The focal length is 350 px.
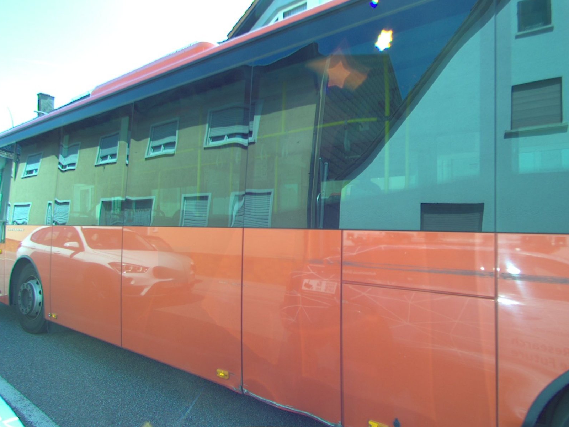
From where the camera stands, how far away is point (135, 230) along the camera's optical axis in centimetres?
318

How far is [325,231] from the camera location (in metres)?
2.08

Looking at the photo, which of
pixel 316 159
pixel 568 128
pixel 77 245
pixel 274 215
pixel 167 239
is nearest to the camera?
pixel 568 128

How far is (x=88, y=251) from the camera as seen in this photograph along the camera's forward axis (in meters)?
3.60

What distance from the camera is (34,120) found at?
480 centimetres

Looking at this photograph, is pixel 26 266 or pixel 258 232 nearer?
pixel 258 232

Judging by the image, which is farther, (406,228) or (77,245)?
(77,245)

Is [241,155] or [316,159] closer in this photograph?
[316,159]

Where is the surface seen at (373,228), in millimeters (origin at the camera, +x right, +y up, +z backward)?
(479, -77, -1949)

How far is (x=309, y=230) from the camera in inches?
87.9

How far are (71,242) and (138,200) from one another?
4.00 feet

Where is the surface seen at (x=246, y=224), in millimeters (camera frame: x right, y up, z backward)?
(-270, -75, -2500)

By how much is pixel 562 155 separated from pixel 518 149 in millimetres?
232

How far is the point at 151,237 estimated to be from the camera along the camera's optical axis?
304 centimetres

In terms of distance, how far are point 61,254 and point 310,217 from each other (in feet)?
10.6

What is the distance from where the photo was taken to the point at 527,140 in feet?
5.85

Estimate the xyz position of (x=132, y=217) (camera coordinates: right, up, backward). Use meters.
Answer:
(-1.42, -0.04, -3.24)

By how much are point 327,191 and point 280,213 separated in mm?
342

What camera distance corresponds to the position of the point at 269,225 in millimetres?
2368

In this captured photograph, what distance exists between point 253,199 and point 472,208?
1.35 meters

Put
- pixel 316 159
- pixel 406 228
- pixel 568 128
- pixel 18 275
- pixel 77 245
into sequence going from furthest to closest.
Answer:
pixel 18 275 → pixel 77 245 → pixel 316 159 → pixel 406 228 → pixel 568 128

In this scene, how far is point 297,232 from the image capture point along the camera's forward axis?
7.25ft

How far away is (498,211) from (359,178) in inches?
27.1
